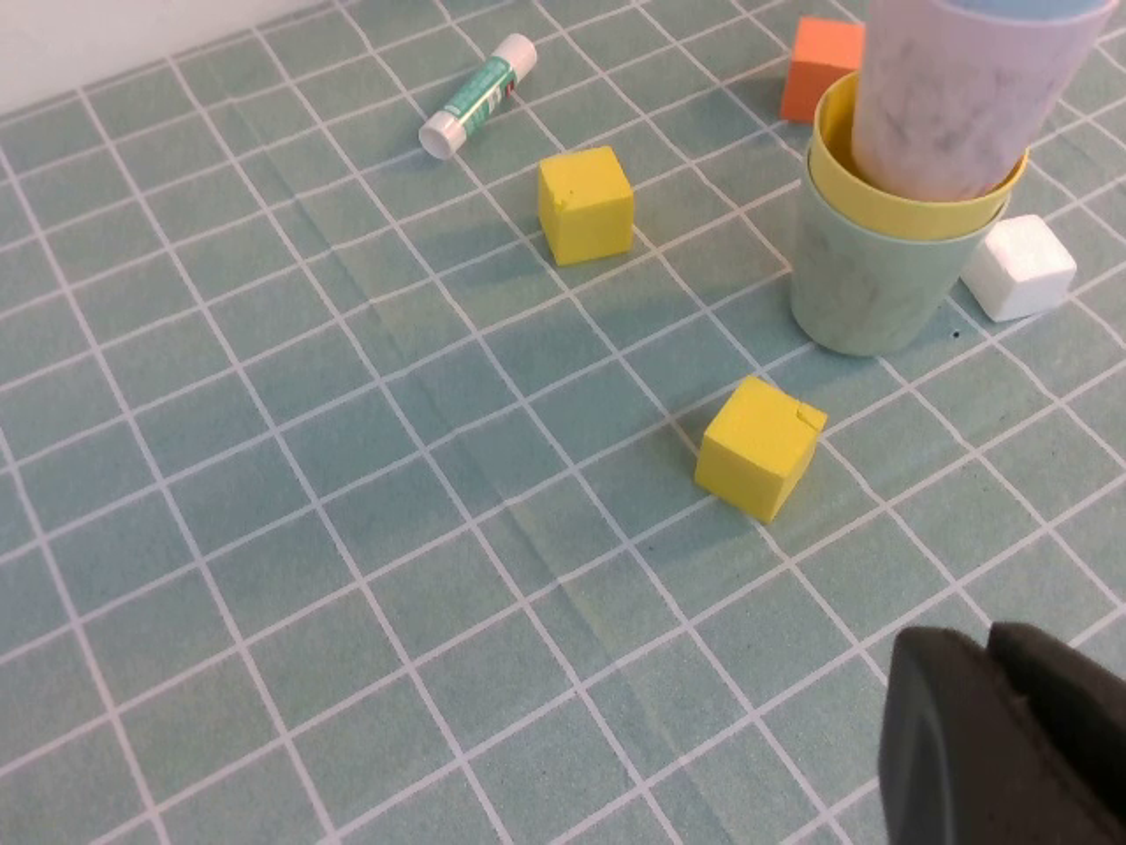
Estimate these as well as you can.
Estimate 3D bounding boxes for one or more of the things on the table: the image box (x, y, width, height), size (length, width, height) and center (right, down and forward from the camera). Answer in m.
- yellow cube: [695, 377, 132, 146]; [0.038, 0.038, 0.036]; [0.076, 0.013, 0.416] m
- green cup: [790, 158, 215, 198]; [0.070, 0.029, 0.080]; [0.121, -0.051, 0.433] m
- yellow cube: [538, 146, 95, 120]; [0.039, 0.034, 0.038]; [0.009, -0.094, 0.487] m

